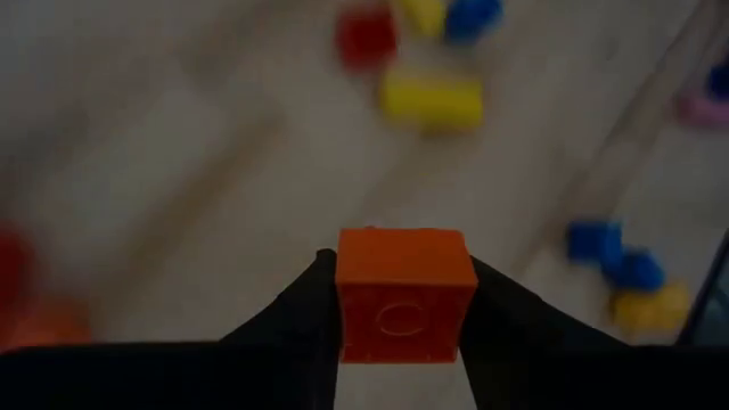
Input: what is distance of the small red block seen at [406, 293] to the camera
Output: 8.0 centimeters
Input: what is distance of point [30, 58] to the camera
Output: 18.1 centimeters
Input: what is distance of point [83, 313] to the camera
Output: 18.5 centimeters
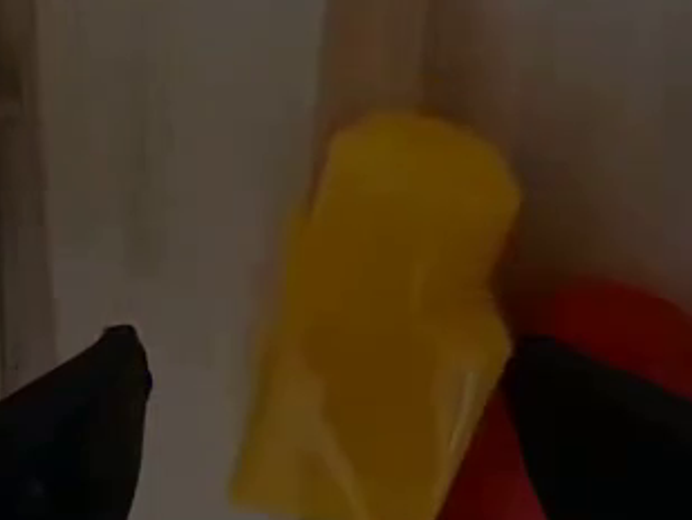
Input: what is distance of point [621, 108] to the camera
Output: 11.5 centimeters
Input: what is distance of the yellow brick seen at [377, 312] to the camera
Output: 9.8 centimeters
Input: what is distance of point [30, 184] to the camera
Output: 11.5 centimeters
